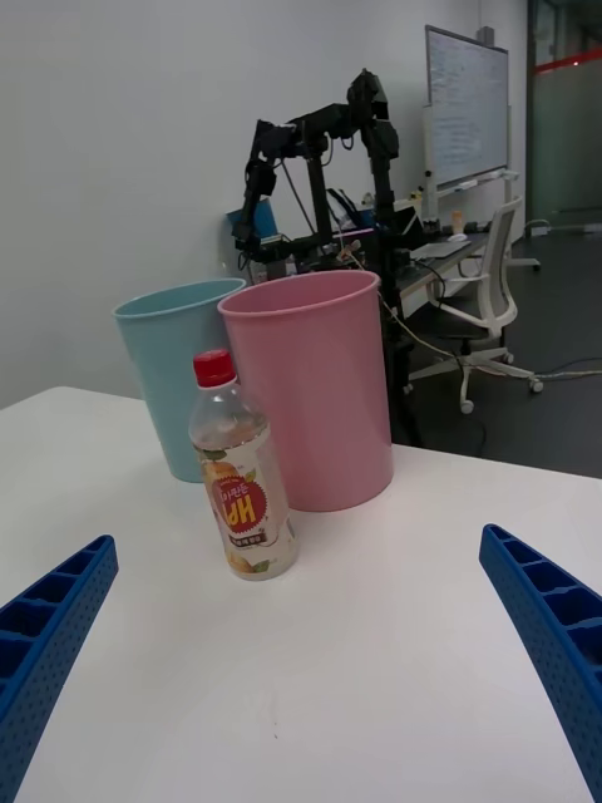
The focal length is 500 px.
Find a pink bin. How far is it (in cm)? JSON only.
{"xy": [319, 366], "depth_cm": 45.0}
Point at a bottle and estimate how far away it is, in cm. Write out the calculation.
Pixel: (241, 474)
Opposite edges: (204, 475), (275, 454)
Apparent size = √((275 − 204)² + (475 − 454)²) = 74 px
Actual size ≈ 6.2 cm
Distance from the camera = focal length × actual size / apparent size = 500 × 6.2 / 74 = 41.9 cm
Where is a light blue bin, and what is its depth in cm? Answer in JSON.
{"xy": [162, 339], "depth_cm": 53.5}
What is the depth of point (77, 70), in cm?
154.8
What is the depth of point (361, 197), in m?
2.949
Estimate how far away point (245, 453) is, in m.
0.397
